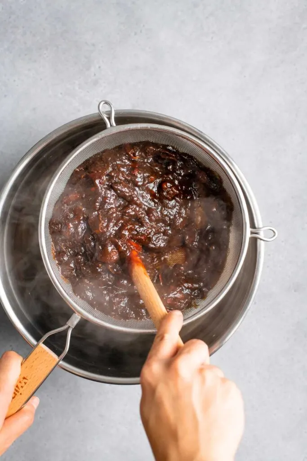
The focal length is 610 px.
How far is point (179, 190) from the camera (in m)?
0.639
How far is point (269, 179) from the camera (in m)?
0.727
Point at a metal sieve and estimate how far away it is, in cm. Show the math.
Location: (183, 146)
Endpoints: (46, 191), (273, 238)
Size in pixels = √((273 - 46)² + (238 - 191)²) = 232 px
Physical size ≈ 23.8 cm
Depth = focal length × physical size / size in pixels = 610 × 23.8 / 232 = 62.6 cm
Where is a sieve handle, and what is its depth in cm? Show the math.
Location: (38, 367)
Endpoints: (5, 417), (75, 314)
Size in pixels = √((75 - 5)² + (417 - 314)²) = 125 px
Physical size ≈ 12.1 cm
Depth = focal length × physical size / size in pixels = 610 × 12.1 / 125 = 59.0 cm
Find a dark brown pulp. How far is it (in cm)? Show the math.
Location: (143, 219)
Endpoints: (53, 244), (231, 210)
Size in pixels = √((231 - 53)² + (244 - 210)²) = 181 px
Physical size ≈ 19.0 cm
Depth = focal length × physical size / size in pixels = 610 × 19.0 / 181 = 64.0 cm
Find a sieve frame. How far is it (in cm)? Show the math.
Location: (174, 133)
Endpoints: (47, 273), (233, 173)
Size in pixels = √((233 - 47)² + (273 - 173)²) = 211 px
Physical size ≈ 21.2 cm
Depth = focal length × physical size / size in pixels = 610 × 21.2 / 211 = 61.3 cm
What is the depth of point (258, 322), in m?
0.730
